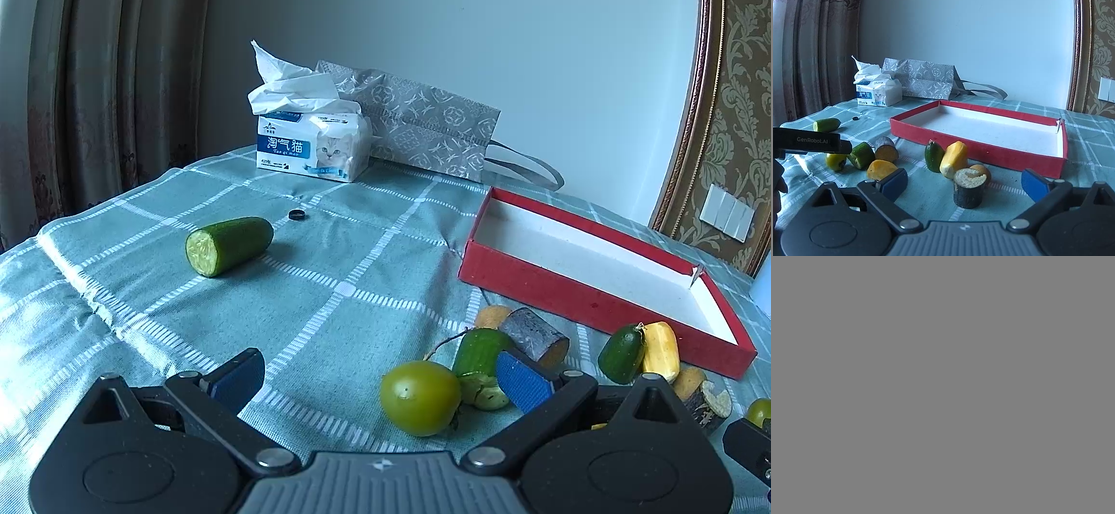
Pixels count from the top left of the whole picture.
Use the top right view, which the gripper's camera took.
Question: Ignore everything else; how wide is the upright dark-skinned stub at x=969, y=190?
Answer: 3.1 centimeters

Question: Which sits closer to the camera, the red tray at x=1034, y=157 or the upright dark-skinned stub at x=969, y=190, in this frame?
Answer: The upright dark-skinned stub

